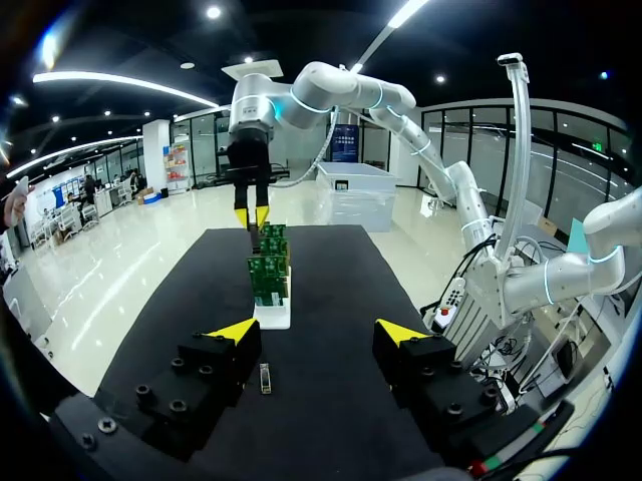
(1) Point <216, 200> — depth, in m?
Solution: About 4.14 m.
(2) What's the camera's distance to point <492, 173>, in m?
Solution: About 3.00 m.
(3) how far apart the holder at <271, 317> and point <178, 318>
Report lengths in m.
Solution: About 0.23 m.
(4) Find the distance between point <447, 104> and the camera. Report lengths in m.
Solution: About 3.64 m.
